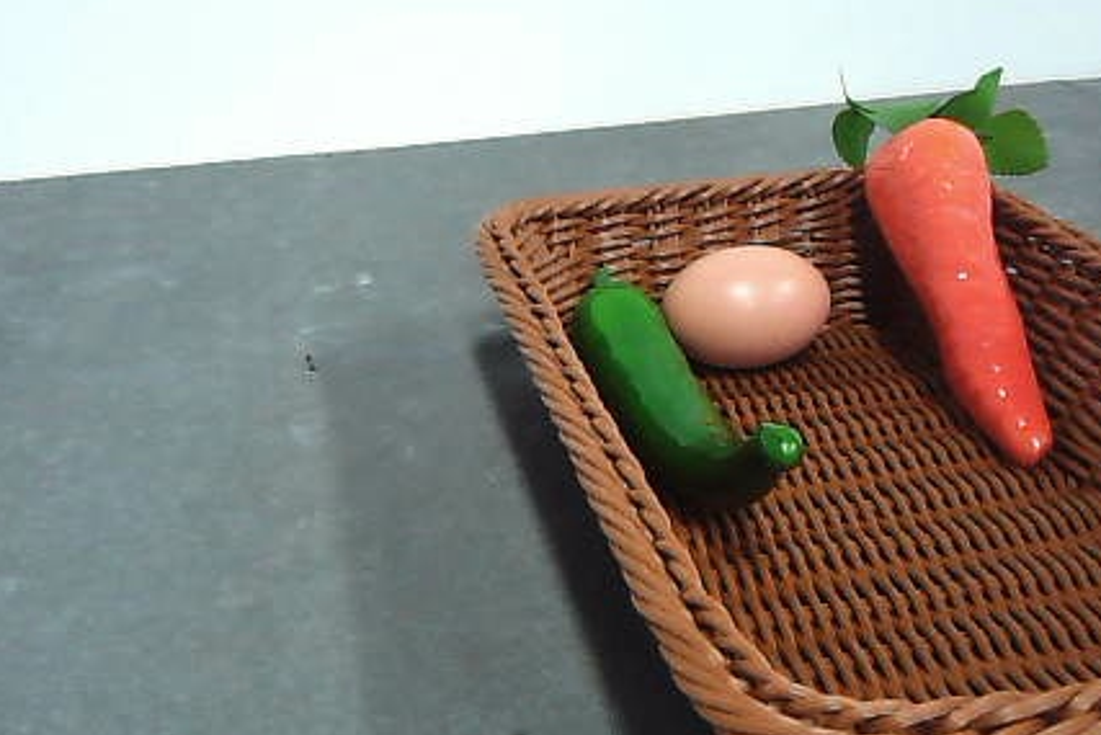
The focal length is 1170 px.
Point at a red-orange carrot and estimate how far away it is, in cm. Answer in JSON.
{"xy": [929, 176], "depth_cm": 40.6}
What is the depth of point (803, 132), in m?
0.715
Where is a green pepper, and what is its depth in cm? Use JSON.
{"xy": [723, 468], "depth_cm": 33.1}
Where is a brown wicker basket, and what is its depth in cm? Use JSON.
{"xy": [939, 648], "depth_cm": 30.2}
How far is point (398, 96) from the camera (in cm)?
70.8
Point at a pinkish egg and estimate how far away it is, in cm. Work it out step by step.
Location: (746, 305)
Edge pixels: (663, 306), (828, 306)
Span in the image = 828 - 663 = 165 px
Actual span ≈ 5.8 cm
Distance from the camera = focal length · actual span / span in the image = 1170 · 5.8 / 165 = 41.1 cm
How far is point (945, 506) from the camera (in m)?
0.353
